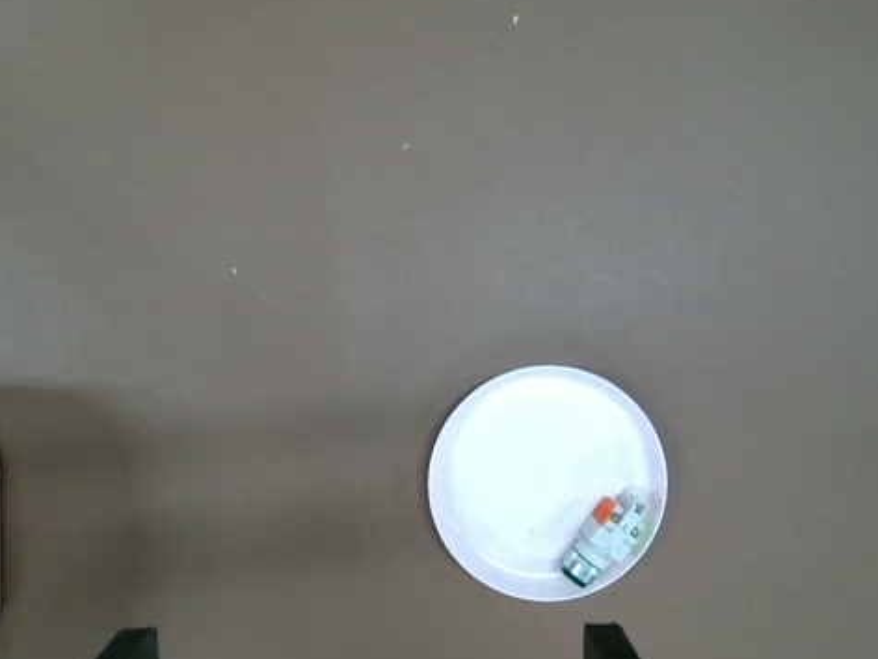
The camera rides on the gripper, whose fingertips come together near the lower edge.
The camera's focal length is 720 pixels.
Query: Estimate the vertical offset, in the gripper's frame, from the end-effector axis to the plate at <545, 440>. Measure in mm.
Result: It's 38 mm down in the gripper's frame.
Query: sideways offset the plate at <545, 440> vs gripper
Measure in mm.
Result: I'd say 116 mm right.
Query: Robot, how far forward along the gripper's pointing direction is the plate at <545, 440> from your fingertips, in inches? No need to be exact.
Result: Approximately 16 in.
